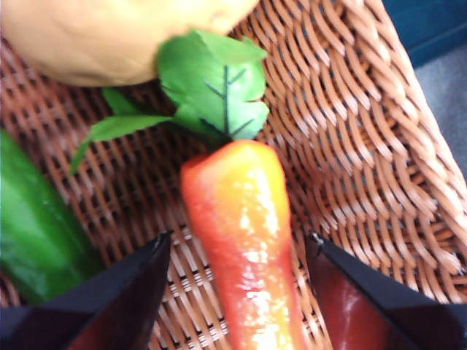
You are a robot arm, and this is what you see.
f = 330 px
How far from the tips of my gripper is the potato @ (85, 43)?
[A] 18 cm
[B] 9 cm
B

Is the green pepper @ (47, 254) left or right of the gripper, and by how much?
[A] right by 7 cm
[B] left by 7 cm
B

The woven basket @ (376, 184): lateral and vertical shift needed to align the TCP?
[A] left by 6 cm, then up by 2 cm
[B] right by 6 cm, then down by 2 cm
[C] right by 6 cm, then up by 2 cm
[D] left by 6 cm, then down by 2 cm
C

